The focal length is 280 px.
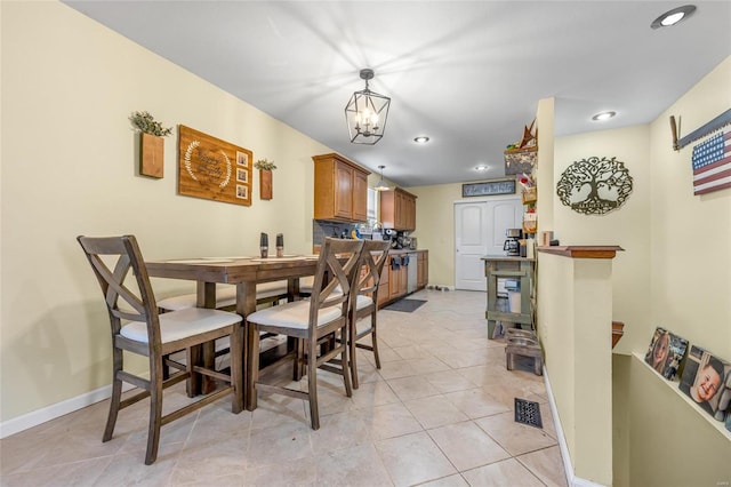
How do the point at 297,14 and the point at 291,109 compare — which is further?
the point at 291,109

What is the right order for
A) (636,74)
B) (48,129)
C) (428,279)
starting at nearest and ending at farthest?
(48,129)
(636,74)
(428,279)

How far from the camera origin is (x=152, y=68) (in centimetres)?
208

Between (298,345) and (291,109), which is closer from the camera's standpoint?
(298,345)

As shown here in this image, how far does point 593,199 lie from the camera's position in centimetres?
353

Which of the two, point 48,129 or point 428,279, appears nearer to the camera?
point 48,129

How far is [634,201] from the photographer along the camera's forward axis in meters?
3.36

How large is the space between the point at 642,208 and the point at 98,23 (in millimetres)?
5247

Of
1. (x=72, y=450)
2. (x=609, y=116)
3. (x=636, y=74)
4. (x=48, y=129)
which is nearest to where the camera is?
(x=72, y=450)

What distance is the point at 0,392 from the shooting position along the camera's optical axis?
1.44 meters

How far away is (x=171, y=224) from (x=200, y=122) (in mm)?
910

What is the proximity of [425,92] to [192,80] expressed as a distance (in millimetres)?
1997

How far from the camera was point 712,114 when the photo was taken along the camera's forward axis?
7.57ft

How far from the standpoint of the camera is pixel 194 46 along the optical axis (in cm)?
202

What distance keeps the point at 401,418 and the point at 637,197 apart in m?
3.79

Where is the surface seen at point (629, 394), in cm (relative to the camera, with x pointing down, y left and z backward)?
(162, -284, -305)

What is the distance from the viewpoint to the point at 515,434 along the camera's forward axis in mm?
1456

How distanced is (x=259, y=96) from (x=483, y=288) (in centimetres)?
539

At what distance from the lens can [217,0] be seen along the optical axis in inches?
64.2

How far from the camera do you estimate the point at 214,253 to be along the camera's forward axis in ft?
8.38

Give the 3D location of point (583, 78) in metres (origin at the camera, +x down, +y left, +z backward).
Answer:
(-1.38, -1.83, -2.39)

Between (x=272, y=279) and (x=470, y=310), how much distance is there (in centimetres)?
351

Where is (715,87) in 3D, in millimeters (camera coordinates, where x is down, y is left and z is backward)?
(-1242, -2788, -2266)
